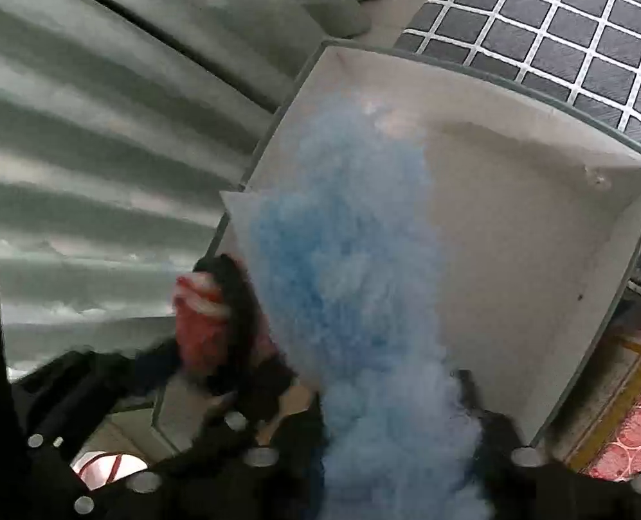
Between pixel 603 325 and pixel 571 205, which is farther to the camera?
pixel 571 205

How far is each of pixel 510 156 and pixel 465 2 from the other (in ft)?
0.512

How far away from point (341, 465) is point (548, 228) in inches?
8.69

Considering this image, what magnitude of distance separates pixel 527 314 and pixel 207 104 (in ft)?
2.391

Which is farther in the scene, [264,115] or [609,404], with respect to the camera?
[264,115]

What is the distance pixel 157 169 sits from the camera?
0.755 meters

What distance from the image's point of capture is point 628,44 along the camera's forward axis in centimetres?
20.4

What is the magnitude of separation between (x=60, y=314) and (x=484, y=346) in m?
0.785

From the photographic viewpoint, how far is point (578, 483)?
0.061 metres

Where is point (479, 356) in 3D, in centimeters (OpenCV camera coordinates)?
(10.4, 6.5, 24.2)

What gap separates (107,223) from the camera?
2.333ft

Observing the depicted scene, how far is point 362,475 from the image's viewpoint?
0.072m

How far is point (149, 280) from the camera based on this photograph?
2.888 ft

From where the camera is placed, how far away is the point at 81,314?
727 mm

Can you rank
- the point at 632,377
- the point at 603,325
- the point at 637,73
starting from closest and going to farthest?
the point at 632,377, the point at 603,325, the point at 637,73

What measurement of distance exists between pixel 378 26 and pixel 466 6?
796 millimetres

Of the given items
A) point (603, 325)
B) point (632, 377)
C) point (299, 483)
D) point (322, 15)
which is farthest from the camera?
point (322, 15)

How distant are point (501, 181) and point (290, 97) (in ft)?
0.489

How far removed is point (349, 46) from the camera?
207 millimetres

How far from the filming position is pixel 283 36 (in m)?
0.781

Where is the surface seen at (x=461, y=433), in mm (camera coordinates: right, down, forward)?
(31, 39, 79)

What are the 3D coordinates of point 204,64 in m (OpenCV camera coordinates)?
(-0.239, -0.375, 0.681)

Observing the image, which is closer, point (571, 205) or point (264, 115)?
point (571, 205)
